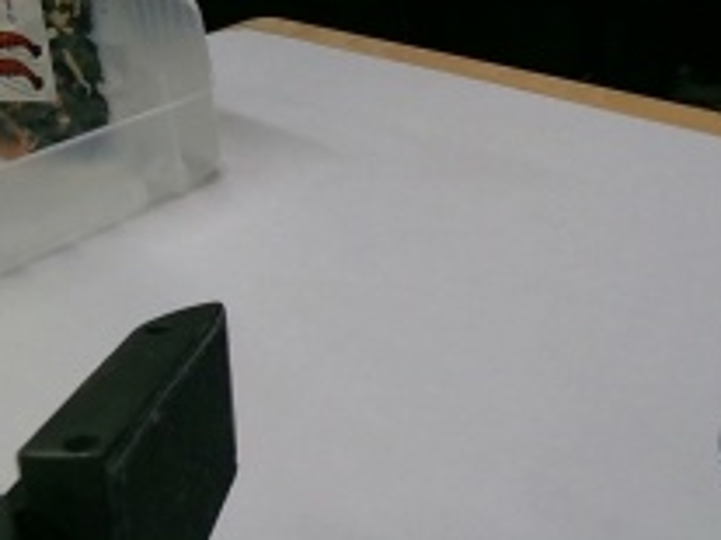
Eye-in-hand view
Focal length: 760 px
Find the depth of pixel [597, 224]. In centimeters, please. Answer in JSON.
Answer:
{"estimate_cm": 34.7}
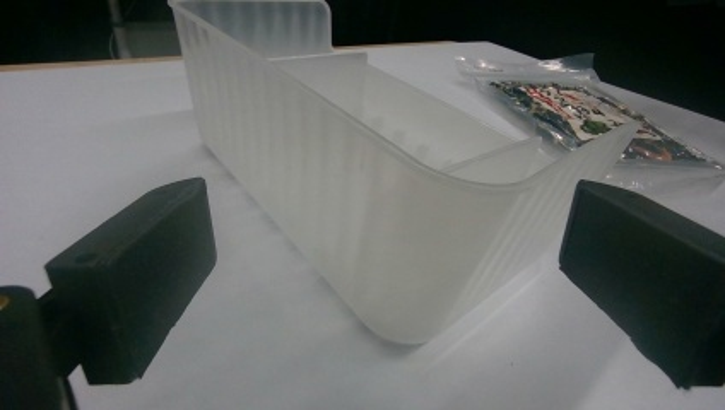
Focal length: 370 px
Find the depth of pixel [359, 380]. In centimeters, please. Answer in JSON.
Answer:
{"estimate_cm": 14.4}
